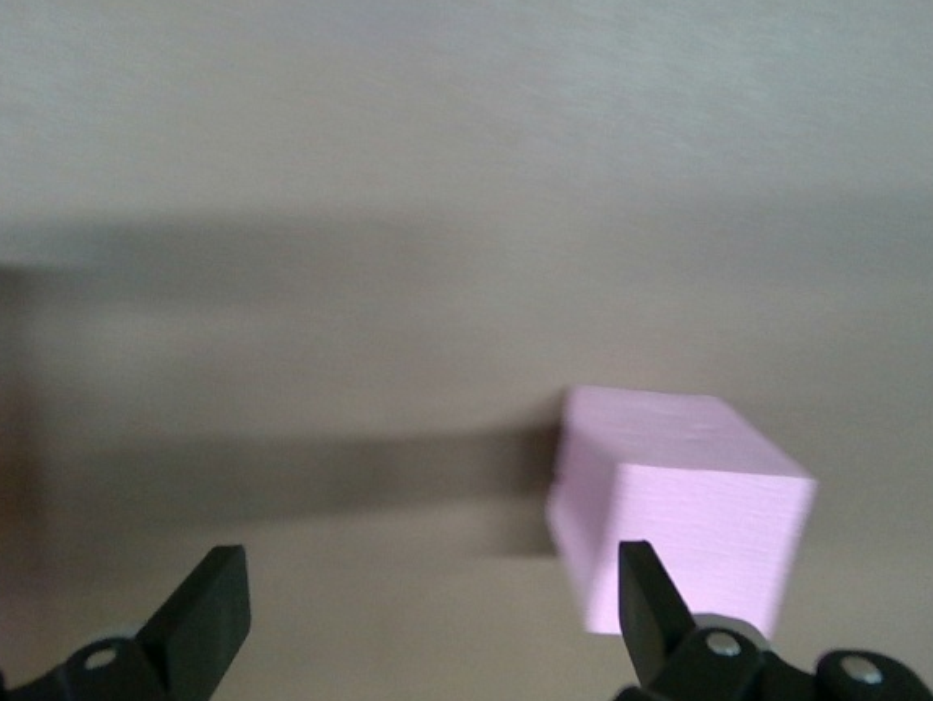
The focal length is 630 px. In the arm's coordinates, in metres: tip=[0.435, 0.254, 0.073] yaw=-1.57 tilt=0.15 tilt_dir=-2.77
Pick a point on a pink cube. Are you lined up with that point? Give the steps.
Pink cube: pixel (676, 500)
Going straight down, the gripper lands at: (435, 427)
Gap right in the image ≈ 0.071 m
Gap up in the image ≈ 0.002 m
Image right, in the arm's axes = (cos(yaw), sin(yaw)) = (cos(-1.57), sin(-1.57)) = (0.001, -1.000)
Image up, in the arm's axes = (-sin(yaw), cos(yaw)) = (1.000, 0.001)
Move = gap right × image right + gap up × image up = 0.071 × (0.001, -1.000) + 0.002 × (1.000, 0.001) = (0.002, -0.071) m
Target = tip + move = (0.435, 0.254) + (0.002, -0.071) = (0.437, 0.183) m
Distance to move = √(0.002² + (-0.071)²) = 0.071 m
Lined up (within 0.02 m)? 0.071 ≥ 0.02, so no
